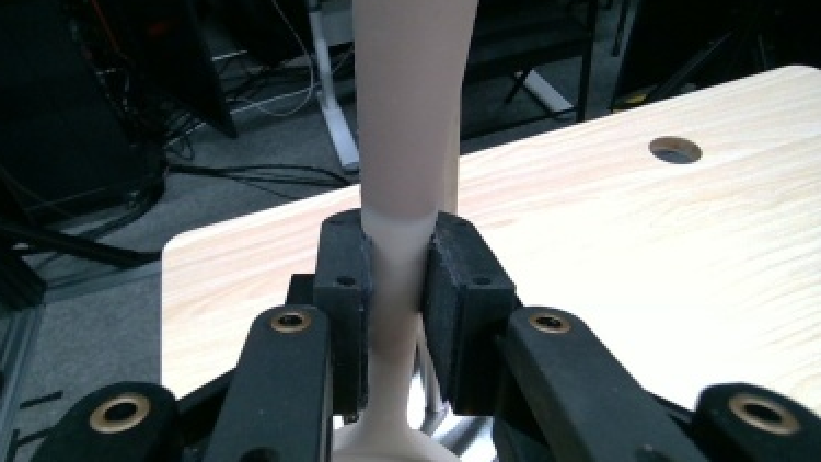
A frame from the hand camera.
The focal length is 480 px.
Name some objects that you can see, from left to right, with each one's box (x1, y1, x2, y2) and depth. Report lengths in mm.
1. black cable: [162, 112, 204, 162]; 1851 mm
2. black cable: [169, 164, 352, 199]; 1653 mm
3. black cable: [226, 66, 309, 103]; 2089 mm

